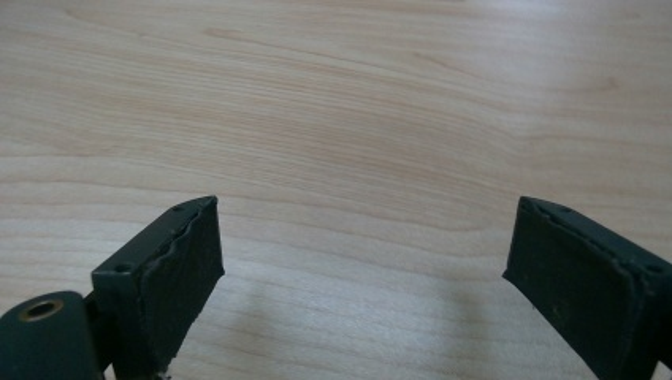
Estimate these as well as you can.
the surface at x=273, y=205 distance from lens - 13 centimeters.
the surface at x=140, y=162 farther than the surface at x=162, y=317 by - 8 centimeters.
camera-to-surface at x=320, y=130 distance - 15 centimeters.
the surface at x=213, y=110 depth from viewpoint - 16 centimeters.
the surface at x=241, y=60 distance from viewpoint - 18 centimeters.
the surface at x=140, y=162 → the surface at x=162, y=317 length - 10 centimeters.
